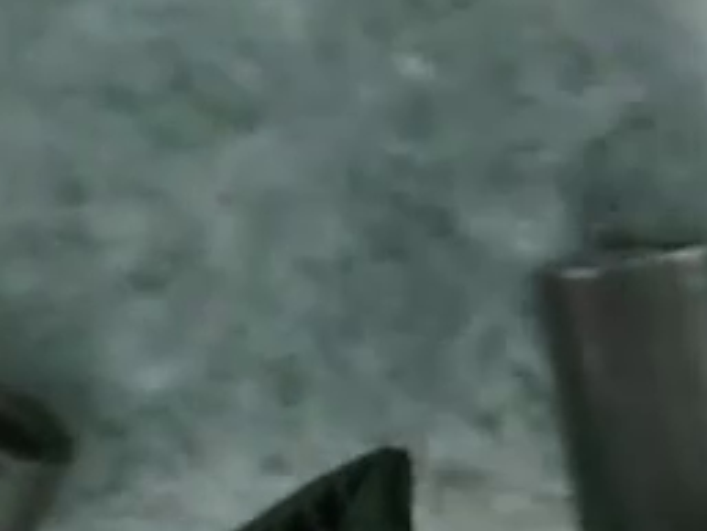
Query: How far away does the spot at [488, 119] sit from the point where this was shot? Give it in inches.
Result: About 4.9 in
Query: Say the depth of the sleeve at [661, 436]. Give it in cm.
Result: About 11.5 cm
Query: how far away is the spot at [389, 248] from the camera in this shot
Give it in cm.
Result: About 12.7 cm
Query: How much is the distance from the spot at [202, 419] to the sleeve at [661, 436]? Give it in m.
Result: About 0.047 m
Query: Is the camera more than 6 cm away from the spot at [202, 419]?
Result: Yes
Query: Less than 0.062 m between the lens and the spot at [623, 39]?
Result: No
